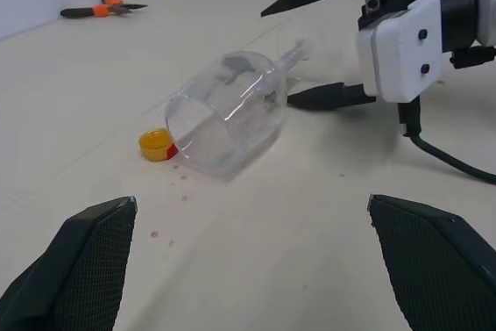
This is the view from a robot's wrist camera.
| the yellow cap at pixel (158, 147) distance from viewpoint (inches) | 10 |
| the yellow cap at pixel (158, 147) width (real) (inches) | 1 |
